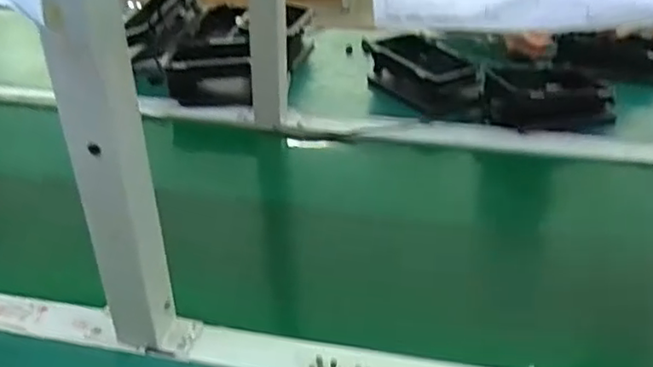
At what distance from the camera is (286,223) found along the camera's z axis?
3.166ft

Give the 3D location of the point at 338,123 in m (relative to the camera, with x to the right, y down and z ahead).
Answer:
(0.017, -0.087, 0.930)

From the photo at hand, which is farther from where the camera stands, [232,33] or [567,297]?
[232,33]

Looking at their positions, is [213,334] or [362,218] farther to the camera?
[362,218]

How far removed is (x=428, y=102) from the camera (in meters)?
0.974

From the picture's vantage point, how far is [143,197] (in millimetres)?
492

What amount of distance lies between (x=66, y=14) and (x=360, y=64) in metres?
0.814

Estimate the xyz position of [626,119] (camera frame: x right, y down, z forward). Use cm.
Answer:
(53.1, -11.2, 113.2)

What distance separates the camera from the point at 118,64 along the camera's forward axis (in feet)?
1.421

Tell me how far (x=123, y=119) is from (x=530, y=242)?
24.23 inches

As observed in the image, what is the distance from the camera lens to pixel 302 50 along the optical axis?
117.3 cm

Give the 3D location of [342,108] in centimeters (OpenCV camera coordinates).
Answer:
(2.5, -11.9, 101.9)

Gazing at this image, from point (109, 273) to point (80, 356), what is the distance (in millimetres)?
99

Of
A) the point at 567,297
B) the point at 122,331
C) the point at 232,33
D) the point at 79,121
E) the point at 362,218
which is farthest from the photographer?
the point at 232,33

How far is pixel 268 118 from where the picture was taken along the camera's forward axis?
0.912 meters

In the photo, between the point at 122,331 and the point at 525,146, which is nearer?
the point at 122,331

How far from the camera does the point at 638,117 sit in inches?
44.03

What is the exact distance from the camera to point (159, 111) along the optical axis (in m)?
0.935

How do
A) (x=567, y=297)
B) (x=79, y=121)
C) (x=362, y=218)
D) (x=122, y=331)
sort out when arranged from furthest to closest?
(x=362, y=218), (x=567, y=297), (x=122, y=331), (x=79, y=121)

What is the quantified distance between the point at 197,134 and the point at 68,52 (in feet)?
1.829

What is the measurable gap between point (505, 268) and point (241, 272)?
0.389 m

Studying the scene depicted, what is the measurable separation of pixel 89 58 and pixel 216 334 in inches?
11.00

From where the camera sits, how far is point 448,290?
91.6 centimetres
